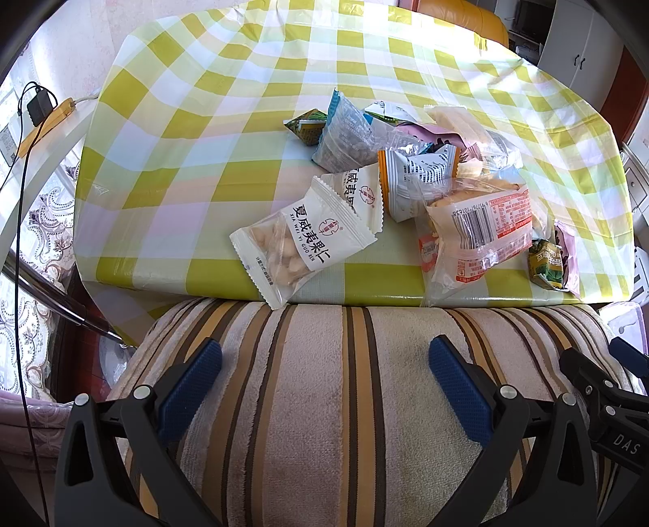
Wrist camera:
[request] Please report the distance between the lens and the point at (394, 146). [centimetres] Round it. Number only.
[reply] 16
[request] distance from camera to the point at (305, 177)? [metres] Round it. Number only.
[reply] 0.21
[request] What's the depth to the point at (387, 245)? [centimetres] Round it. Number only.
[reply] 18
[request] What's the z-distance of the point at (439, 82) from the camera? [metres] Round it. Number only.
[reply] 0.36
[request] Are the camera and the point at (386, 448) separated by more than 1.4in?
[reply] yep
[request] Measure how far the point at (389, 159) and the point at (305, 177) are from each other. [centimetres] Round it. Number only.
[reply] 8
